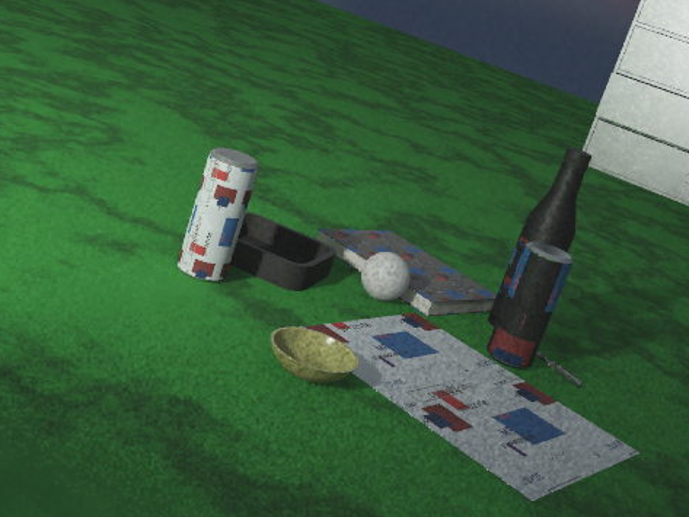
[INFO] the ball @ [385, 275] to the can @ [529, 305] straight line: 16.6 cm
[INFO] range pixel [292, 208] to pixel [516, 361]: 45.1 cm
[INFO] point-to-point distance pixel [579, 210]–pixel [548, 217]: 98.9 cm
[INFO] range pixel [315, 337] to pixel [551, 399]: 26.8 cm
